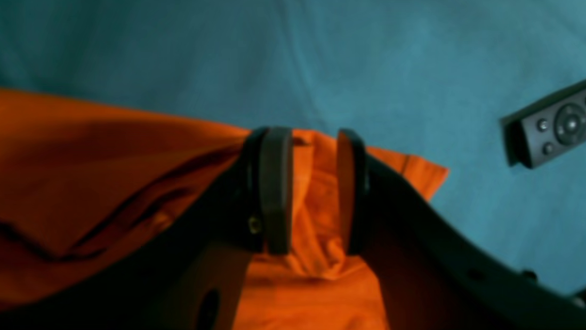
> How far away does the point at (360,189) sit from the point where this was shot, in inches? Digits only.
3.3
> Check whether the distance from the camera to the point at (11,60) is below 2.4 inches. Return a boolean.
False
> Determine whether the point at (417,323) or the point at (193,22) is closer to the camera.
point at (417,323)
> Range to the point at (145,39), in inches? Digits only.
5.9
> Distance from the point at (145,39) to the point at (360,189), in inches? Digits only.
5.2
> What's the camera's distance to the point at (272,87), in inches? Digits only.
6.5
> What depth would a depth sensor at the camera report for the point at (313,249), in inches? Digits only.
6.2
